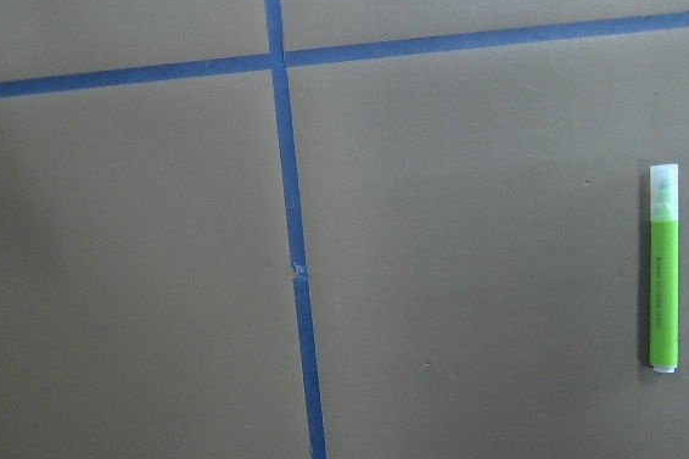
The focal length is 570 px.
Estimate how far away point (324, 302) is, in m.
0.370
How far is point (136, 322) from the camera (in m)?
0.370
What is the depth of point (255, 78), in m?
0.361
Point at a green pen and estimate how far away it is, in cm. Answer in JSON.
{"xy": [664, 268], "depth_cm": 36.6}
